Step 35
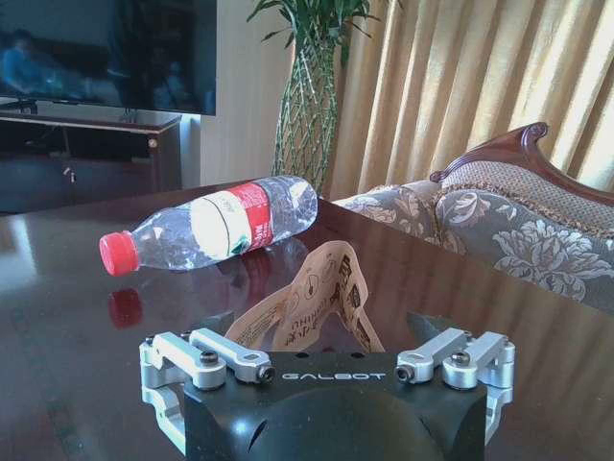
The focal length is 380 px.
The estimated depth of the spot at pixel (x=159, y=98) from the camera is 2.04 metres.
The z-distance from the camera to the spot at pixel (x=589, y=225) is 1.14 metres.
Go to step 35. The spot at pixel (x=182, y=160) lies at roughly 2.45 metres from the camera.
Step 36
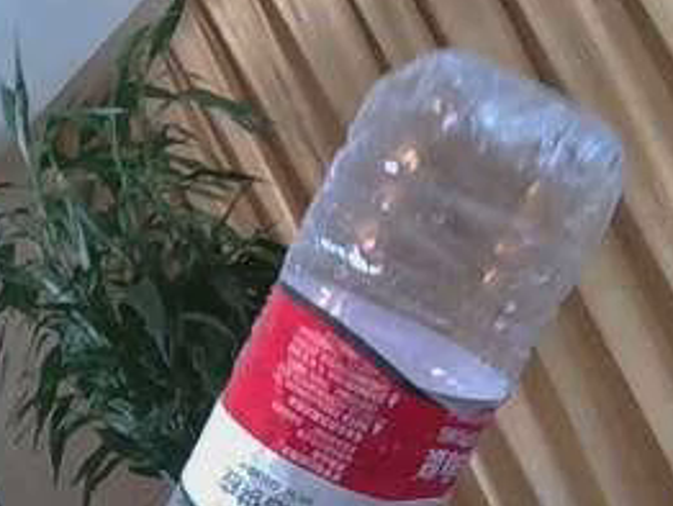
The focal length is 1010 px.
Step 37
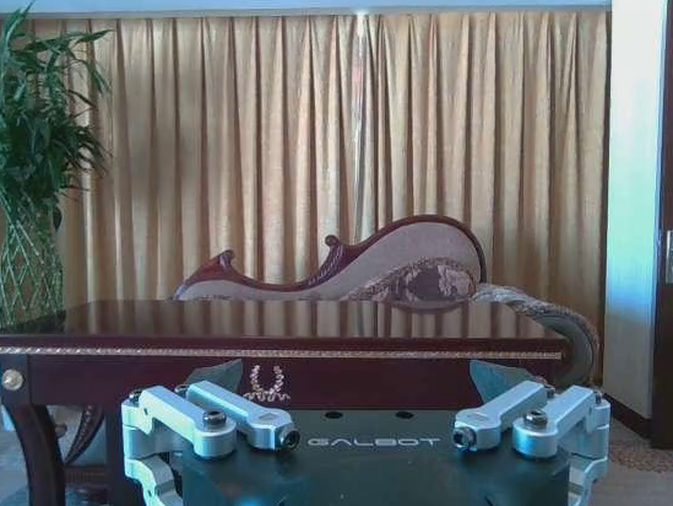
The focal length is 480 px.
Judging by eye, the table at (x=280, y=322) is 1.09 metres from the camera.
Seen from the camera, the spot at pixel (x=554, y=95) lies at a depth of 3.04 metres.
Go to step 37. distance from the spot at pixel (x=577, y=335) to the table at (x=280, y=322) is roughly 1.14 metres
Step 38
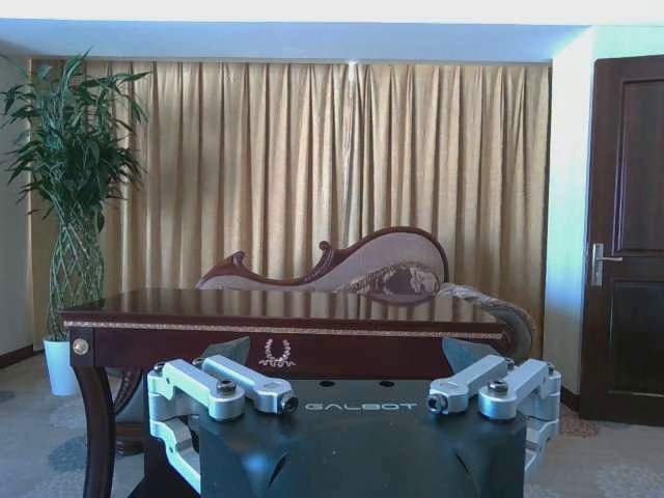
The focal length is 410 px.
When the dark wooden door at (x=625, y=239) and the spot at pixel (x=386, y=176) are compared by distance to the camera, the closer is the dark wooden door at (x=625, y=239).
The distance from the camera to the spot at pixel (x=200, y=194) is 3.21 metres.
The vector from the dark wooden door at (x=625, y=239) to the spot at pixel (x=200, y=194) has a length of 2.85 metres.
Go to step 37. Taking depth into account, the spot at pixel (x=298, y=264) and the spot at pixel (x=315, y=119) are 0.93 metres apart.
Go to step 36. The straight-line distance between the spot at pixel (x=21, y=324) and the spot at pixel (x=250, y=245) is 1.03 metres.
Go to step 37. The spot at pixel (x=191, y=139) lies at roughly 3.09 metres from the camera.
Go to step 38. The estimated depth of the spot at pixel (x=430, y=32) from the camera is 2.47 metres.
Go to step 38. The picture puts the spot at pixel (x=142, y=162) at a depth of 3.19 metres.
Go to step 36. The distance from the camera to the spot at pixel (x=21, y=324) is 2.82 metres.
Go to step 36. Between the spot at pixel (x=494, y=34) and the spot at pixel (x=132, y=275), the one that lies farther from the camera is the spot at pixel (x=494, y=34).
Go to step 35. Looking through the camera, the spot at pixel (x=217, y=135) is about 2.51 metres away.
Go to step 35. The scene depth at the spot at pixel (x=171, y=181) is 2.28 metres.
